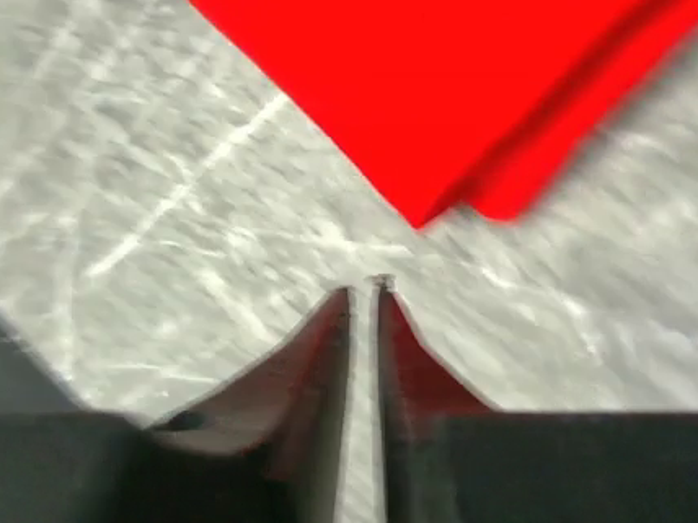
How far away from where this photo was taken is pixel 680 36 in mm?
171

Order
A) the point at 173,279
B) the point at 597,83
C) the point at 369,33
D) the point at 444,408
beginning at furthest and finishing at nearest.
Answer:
the point at 173,279, the point at 369,33, the point at 597,83, the point at 444,408

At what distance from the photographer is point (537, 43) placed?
180 mm

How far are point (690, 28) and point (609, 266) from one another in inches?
3.39

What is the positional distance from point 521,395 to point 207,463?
23.8 centimetres

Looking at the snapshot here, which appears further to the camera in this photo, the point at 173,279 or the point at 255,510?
the point at 173,279

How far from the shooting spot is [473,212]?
245 mm

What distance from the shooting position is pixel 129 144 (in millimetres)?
338

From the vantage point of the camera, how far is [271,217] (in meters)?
0.30

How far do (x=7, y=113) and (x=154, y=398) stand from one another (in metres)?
0.19

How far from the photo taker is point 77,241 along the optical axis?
393mm

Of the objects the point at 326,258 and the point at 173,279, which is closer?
the point at 326,258

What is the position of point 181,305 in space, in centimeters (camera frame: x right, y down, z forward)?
(-9.2, 2.4, 36.1)

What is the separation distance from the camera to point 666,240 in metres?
0.21

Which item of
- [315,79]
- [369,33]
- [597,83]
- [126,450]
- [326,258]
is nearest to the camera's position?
[126,450]

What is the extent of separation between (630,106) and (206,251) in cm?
21.7

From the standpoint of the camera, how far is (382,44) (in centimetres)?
20.4

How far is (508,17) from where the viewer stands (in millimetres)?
182

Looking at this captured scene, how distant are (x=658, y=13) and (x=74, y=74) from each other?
0.953 ft

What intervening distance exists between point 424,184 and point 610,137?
64mm

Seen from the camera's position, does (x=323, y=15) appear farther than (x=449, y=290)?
No

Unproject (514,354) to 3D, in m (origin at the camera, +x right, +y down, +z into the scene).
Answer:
(0.067, 0.037, 0.258)

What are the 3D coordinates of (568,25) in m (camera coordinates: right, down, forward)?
(0.062, -0.067, 0.175)
